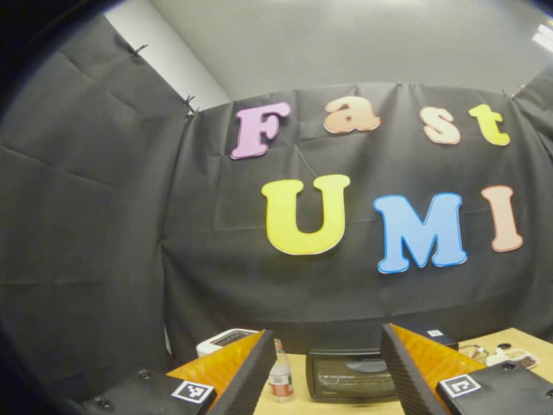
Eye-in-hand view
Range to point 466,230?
~68 cm
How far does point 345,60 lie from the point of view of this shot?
~212 cm
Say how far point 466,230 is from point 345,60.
~252 cm
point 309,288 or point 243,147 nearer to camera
point 309,288
